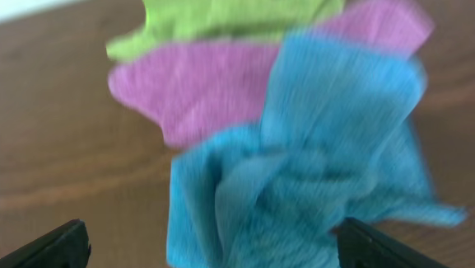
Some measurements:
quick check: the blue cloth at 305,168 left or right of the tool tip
right

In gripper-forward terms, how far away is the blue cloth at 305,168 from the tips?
8.0cm

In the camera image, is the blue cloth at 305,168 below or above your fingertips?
above

